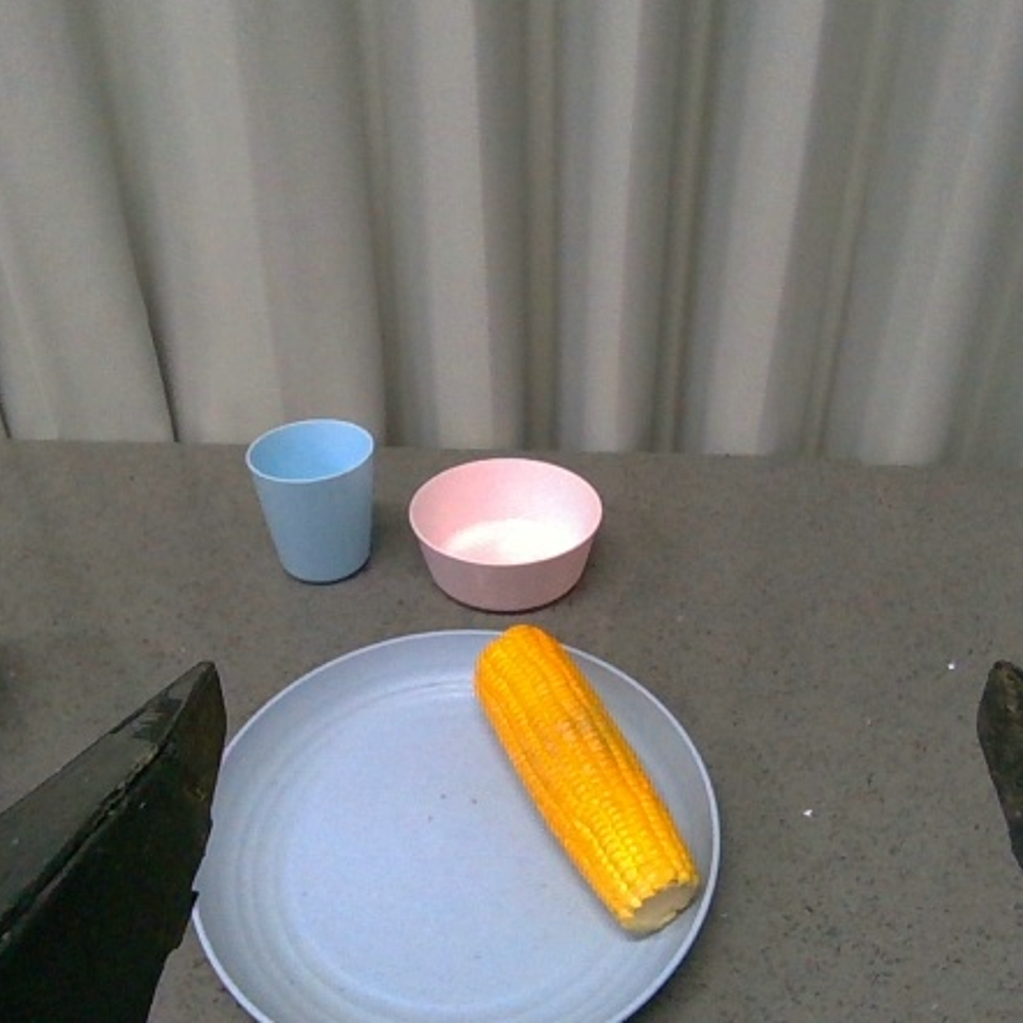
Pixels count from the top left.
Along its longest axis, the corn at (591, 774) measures fifteen centimetres.
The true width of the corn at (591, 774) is five centimetres.
